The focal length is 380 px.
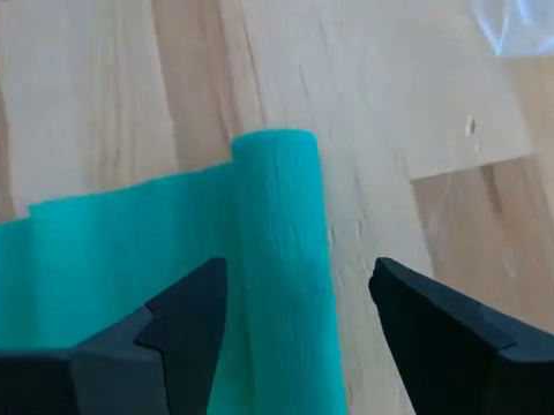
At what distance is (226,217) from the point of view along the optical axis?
0.142 metres

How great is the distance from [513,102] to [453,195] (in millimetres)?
40

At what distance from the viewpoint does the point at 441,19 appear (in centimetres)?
14.0

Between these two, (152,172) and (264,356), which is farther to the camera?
(152,172)

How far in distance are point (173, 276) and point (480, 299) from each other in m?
0.111

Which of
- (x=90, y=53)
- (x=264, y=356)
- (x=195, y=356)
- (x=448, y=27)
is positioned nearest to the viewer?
(x=195, y=356)

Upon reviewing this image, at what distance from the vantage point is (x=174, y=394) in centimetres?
6.4

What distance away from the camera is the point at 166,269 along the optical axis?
14.4 centimetres

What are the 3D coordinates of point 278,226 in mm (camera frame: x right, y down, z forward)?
(0, 6, 117)

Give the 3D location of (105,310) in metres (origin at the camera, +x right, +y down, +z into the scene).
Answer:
(-0.068, 0.041, 0.146)

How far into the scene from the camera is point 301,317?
11.6cm

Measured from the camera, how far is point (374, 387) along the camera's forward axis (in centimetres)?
13.2

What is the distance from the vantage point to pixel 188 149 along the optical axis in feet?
0.490

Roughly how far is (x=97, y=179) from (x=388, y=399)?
14.1 cm

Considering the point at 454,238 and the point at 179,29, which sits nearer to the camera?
the point at 454,238

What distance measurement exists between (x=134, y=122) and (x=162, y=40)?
1.44 inches

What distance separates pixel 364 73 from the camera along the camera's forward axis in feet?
0.467

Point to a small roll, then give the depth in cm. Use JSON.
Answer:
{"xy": [279, 231], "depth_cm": 11.7}
